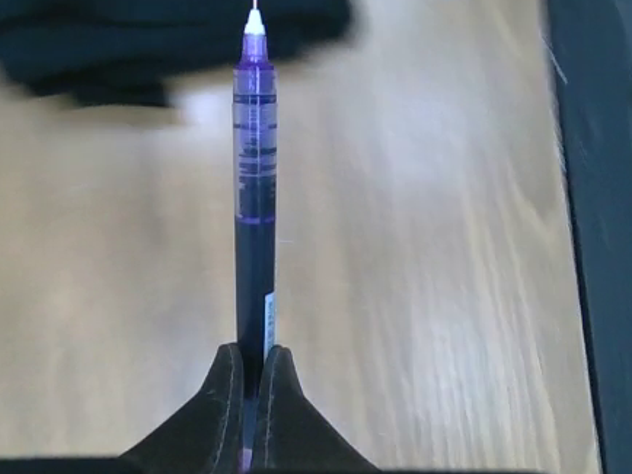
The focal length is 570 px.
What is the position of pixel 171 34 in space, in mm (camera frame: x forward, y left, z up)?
(319, 80, 111)

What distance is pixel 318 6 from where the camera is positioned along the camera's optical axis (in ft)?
1.085

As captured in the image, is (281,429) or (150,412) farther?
(150,412)

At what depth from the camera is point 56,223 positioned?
34.5 centimetres

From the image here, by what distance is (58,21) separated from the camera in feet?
0.993

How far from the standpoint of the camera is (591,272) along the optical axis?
0.358 m

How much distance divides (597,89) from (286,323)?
0.239m

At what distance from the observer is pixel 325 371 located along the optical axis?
0.345 m

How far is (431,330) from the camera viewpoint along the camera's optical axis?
350mm

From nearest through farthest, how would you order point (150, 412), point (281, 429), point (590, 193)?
point (281, 429)
point (150, 412)
point (590, 193)

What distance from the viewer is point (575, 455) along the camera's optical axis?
0.348 metres

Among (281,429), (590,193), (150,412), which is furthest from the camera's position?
(590,193)

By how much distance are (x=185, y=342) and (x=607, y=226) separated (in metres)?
0.269

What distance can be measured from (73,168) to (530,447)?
13.00 inches

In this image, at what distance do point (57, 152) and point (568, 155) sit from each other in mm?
315

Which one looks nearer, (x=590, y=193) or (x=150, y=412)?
(x=150, y=412)

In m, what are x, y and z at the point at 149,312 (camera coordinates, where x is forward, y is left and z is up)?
(0.343, 0.103, -0.047)

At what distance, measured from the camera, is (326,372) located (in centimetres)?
34.5

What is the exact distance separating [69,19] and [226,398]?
0.274m

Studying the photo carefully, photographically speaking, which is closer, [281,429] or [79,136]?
[281,429]

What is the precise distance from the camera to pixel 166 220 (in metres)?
0.348

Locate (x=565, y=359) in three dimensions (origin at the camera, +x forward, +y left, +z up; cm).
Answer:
(35.3, -15.3, -7.6)

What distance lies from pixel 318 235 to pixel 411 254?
2.29 inches
